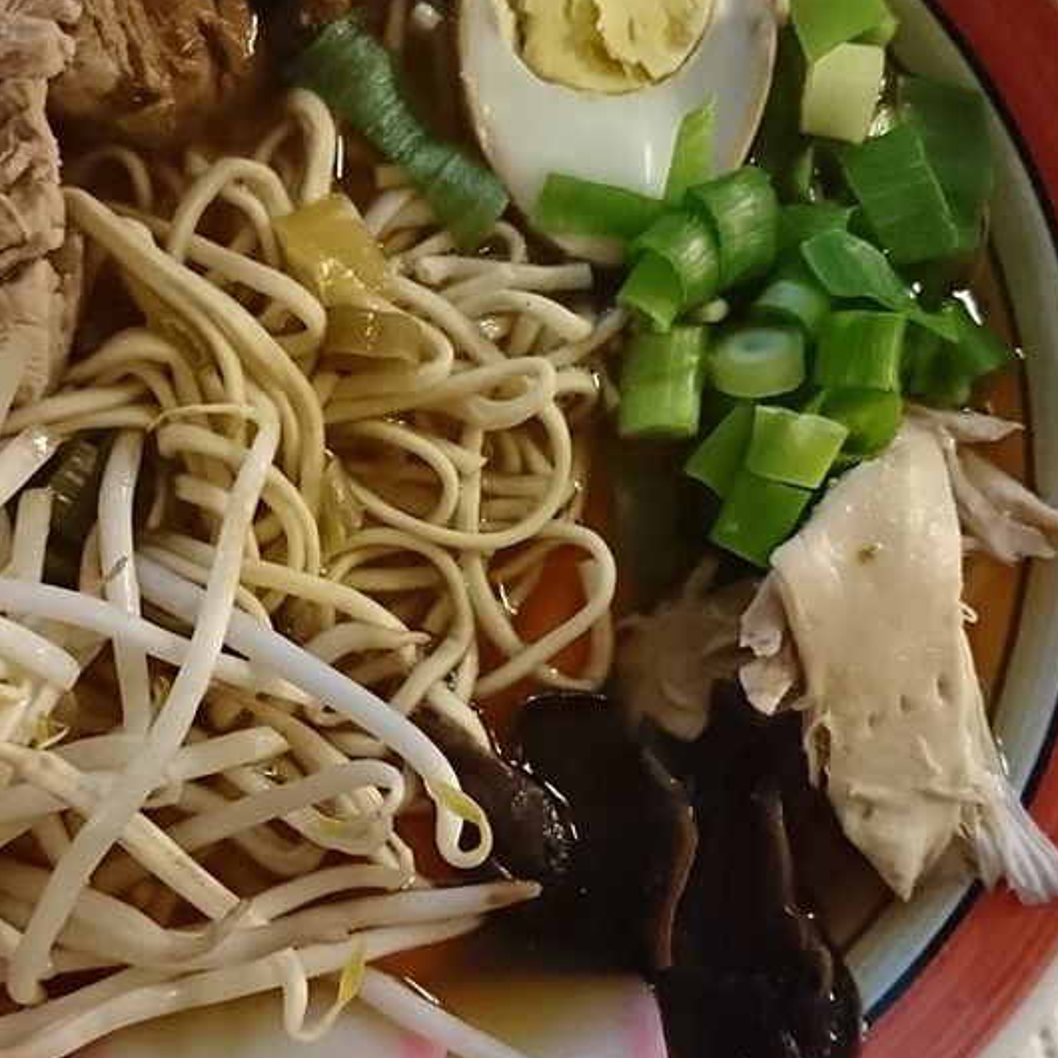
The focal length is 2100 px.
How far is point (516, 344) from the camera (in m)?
0.29
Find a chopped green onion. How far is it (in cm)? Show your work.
Pixel: (400, 128)
Opposite edges: (316, 34), (492, 230)
Span in pixels = √((492 − 316)² + (230 − 34)²) = 263 px
True span ≈ 3.7 cm
Depth = focal length × true span ÷ span in pixels = 2100 × 3.7 ÷ 263 = 29.5 cm
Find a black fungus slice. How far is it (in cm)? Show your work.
Pixel: (605, 835)
Opposite edges: (581, 695), (627, 969)
Span in pixels = √((627 − 581)² + (969 − 695)²) = 278 px
True span ≈ 3.7 cm
Depth = focal length × true span ÷ span in pixels = 2100 × 3.7 ÷ 278 = 27.9 cm
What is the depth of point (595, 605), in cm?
28.7
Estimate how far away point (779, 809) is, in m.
0.28
